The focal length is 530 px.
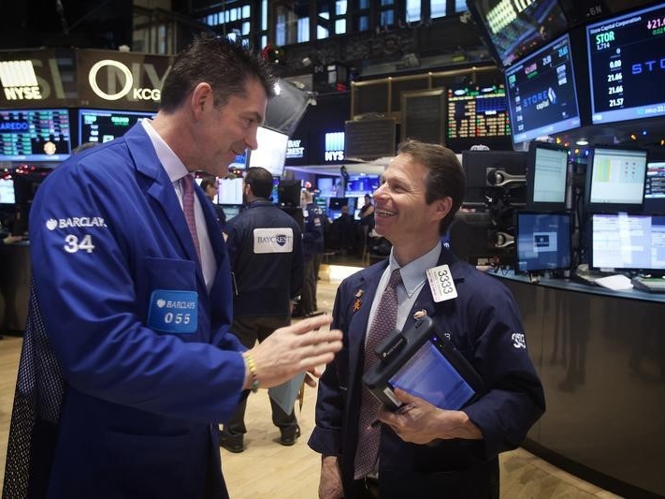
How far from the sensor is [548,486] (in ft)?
10.5

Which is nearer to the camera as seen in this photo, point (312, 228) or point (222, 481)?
point (222, 481)

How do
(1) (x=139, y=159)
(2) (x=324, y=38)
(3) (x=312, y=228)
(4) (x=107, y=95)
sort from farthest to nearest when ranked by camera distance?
(2) (x=324, y=38) > (3) (x=312, y=228) > (4) (x=107, y=95) > (1) (x=139, y=159)

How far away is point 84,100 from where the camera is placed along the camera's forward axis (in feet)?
19.9

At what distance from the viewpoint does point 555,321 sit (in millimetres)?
3434

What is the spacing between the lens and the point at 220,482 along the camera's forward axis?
1257mm

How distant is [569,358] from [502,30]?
2948 millimetres

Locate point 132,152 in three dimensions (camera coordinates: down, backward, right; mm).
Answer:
(-212, -1157, -436)

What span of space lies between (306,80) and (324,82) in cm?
147

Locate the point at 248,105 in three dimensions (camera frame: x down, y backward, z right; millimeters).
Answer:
(-342, -1268, -200)

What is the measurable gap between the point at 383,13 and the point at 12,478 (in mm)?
18990

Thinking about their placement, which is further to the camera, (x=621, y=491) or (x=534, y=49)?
(x=534, y=49)

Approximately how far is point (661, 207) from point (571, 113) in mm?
1090

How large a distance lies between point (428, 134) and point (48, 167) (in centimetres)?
655

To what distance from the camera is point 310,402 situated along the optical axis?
474cm

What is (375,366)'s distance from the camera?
3.89 feet

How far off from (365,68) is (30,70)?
518 inches

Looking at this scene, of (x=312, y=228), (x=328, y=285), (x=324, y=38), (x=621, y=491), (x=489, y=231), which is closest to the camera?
(x=621, y=491)

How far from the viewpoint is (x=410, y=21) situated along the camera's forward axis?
17.0 meters

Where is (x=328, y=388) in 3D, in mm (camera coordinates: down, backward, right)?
(444, -1703, -12)

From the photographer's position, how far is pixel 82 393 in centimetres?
105

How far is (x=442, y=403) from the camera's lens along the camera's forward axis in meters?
1.35

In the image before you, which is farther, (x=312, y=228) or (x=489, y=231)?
(x=312, y=228)
